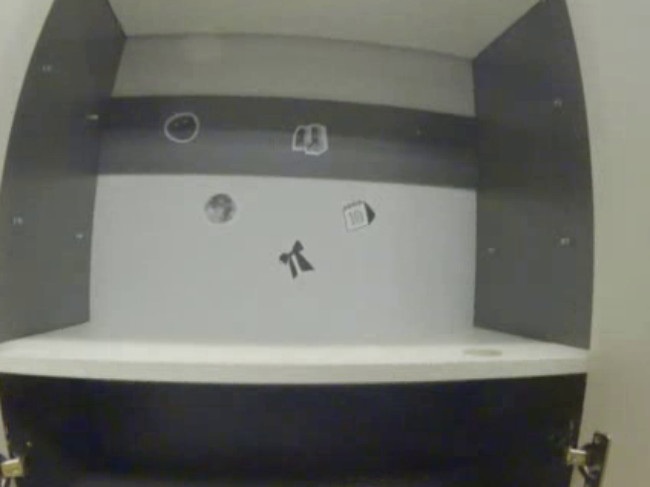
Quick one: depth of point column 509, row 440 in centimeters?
roughly 46.8 cm
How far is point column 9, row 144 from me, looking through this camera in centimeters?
roughly 32.8 cm
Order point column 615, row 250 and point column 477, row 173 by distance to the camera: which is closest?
point column 615, row 250
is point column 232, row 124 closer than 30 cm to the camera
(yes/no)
no
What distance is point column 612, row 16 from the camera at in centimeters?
roughly 34.5 cm
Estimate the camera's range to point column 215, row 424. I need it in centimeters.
roughly 54.0 cm
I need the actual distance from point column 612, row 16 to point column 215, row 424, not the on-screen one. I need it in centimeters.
roughly 65.4 cm
